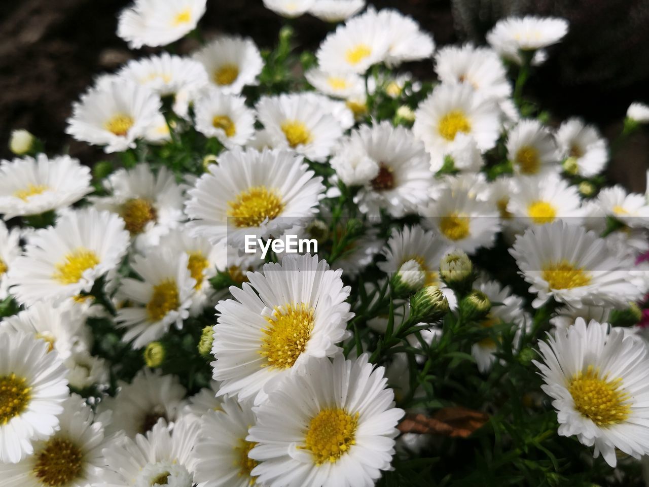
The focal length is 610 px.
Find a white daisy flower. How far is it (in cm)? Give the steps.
Position in the image: (278, 324)
Edges: (215, 378), (340, 271)
Span in the image = √((340 - 215)² + (378 - 271)²) = 165 px
True span ≈ 3.2 cm
Distance from the camera = focal length × true span / span in the image = 610 × 3.2 / 165 = 11.8 cm
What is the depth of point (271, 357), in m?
0.118
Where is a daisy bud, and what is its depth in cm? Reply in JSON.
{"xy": [430, 304], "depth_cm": 11.8}
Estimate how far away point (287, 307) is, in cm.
12.1
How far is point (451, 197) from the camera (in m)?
0.171
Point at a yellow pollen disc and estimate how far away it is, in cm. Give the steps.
Position in the image: (287, 334)
Edges: (271, 366), (303, 303)
Span in the image = √((303 - 271)² + (366 - 303)²) = 71 px
True span ≈ 1.4 cm
Distance from the camera = focal length × true span / span in the image = 610 × 1.4 / 71 = 12.0 cm
